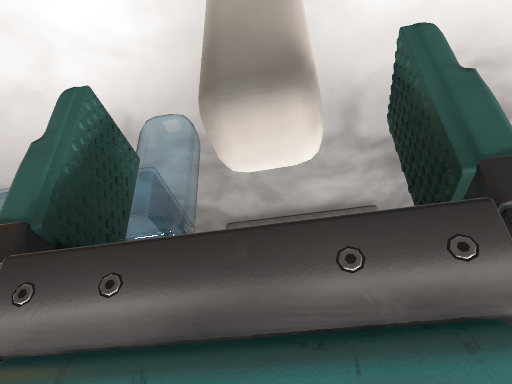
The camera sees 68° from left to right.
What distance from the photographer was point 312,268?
0.208ft

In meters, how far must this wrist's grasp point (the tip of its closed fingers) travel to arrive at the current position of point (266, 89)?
0.01

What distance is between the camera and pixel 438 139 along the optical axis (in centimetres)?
8.8

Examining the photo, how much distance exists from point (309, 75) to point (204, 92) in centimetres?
4.1

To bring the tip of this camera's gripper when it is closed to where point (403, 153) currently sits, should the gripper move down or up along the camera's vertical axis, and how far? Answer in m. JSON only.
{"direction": "down", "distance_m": 0.018}

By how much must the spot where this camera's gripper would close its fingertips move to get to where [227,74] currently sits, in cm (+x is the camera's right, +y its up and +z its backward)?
(-0.8, 1.5, -1.7)

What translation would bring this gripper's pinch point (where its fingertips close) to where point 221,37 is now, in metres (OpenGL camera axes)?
(-0.012, 0.035, -0.032)

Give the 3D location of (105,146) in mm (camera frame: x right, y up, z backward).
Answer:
(-50, 15, -124)

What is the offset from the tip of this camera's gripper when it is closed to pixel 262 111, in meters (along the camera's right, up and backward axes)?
(0.005, 0.000, -0.013)

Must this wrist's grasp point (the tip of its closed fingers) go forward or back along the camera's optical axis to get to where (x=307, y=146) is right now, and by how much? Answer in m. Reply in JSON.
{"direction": "forward", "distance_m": 0.029}

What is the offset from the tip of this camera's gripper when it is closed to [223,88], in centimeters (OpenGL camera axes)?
(-1.0, 0.9, -1.4)

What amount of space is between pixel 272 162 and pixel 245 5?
0.07 metres

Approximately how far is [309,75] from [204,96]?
0.04 m

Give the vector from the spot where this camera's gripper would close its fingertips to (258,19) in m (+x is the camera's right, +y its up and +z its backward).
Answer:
(0.004, 0.044, -0.033)

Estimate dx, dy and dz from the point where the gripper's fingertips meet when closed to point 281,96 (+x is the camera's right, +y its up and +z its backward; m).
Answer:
(0.012, 0.005, -0.010)

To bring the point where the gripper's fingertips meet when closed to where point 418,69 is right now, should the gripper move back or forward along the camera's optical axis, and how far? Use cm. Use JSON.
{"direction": "back", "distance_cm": 3.3}

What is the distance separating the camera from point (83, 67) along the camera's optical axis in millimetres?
296

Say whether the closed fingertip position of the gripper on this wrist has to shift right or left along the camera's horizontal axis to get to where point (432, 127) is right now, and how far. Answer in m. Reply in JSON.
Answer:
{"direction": "right", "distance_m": 0.044}

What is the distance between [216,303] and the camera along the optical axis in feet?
0.21

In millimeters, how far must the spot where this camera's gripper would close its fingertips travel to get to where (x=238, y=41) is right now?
42
